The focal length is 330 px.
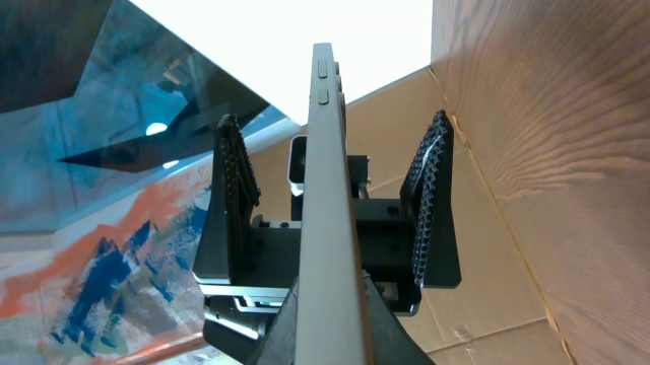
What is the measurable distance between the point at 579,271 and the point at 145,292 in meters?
1.028

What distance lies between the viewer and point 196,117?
74.9 cm

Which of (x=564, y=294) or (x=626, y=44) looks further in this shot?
(x=564, y=294)

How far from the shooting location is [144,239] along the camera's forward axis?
3.185 ft

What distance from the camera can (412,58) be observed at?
27.68 inches

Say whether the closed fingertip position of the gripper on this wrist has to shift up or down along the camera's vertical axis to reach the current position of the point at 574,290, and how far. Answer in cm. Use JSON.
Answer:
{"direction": "down", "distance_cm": 12.6}

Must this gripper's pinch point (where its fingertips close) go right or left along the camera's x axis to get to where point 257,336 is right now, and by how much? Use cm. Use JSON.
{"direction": "left", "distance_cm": 4.6}

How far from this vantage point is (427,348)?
0.741 meters

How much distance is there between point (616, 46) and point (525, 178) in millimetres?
301

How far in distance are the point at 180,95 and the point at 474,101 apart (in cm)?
55.5

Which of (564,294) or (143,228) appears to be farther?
(143,228)

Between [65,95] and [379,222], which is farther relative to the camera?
[65,95]

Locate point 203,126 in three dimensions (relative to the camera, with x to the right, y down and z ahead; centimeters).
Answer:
(-28.6, -13.2, 79.5)

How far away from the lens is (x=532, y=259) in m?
0.623

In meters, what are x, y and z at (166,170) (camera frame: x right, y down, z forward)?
(-0.453, -0.029, 0.954)

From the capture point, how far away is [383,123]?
78.3cm

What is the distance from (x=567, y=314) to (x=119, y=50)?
2.819ft

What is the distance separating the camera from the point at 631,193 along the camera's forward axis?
0.260 meters

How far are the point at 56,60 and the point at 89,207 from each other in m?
0.711

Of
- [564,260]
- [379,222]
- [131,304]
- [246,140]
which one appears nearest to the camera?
[379,222]

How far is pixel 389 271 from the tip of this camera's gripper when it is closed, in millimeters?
93

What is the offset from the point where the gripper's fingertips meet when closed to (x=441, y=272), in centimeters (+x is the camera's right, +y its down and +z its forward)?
(5.3, 0.6, 5.1)

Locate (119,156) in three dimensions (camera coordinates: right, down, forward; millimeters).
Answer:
(-506, -61, 817)

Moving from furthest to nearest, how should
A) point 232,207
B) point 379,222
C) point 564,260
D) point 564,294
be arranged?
point 564,294, point 564,260, point 379,222, point 232,207

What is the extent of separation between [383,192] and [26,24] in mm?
675

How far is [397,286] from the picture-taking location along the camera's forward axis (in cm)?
17.7

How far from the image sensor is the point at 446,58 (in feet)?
1.972
